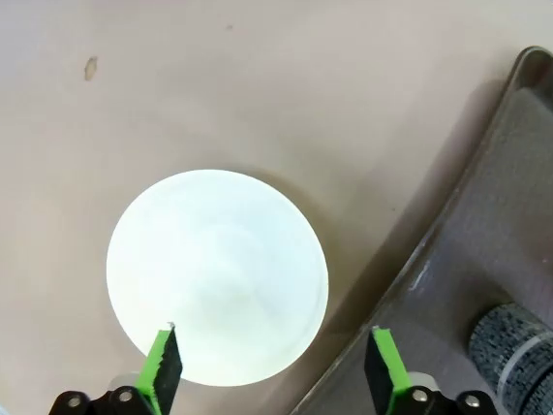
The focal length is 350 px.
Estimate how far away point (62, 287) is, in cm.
23.3
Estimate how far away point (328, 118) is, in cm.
19.2
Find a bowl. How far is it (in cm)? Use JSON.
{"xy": [218, 276], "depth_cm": 17.4}
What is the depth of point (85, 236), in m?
0.222
